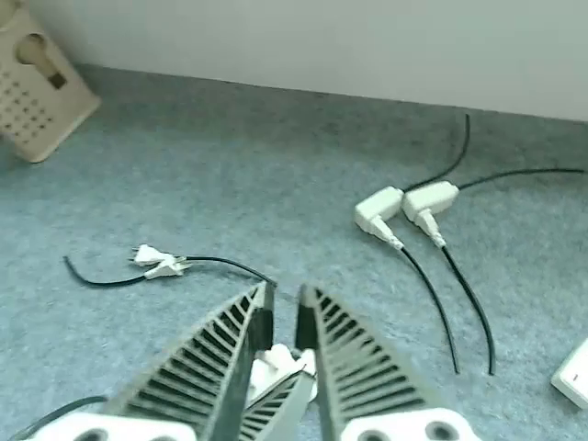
Depth check: which is nearer the camera, point [564, 243] or the beige perforated box at [36, 84]?
a. point [564, 243]
b. the beige perforated box at [36, 84]

a. point [564, 243]

How far into the scene is point [558, 348], counting from the camera?
a. 35 cm
b. 10 cm
c. 18 cm
d. 5 cm

a. 35 cm

Which object, point [52, 386] or point [299, 106], has more distance to the camera?
a. point [299, 106]
b. point [52, 386]

a. point [299, 106]

